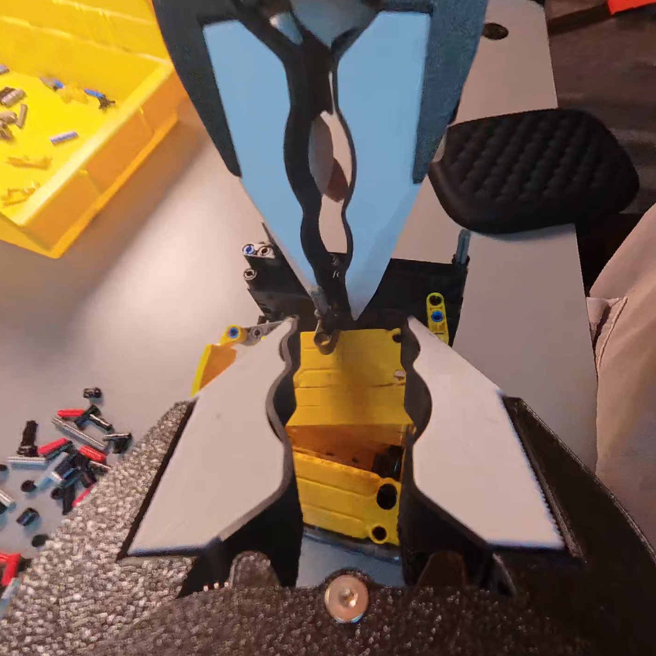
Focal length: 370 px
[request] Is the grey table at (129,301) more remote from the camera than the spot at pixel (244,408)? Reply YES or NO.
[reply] YES.
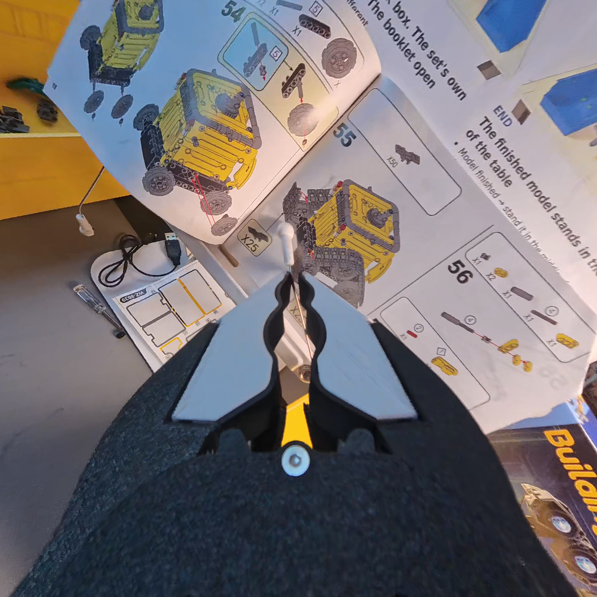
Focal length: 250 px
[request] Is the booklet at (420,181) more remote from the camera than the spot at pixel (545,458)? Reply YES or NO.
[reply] NO.
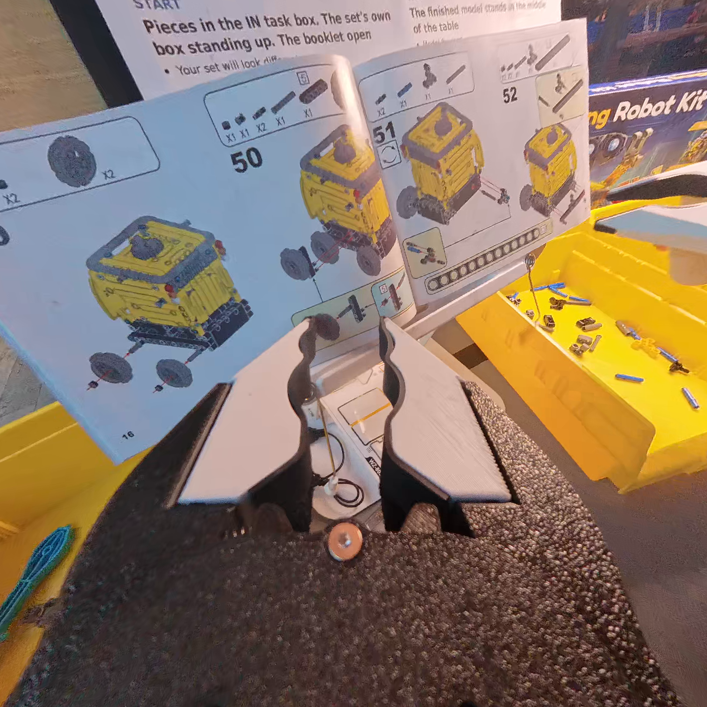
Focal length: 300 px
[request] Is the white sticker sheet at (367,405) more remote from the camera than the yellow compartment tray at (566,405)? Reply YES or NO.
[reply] YES.
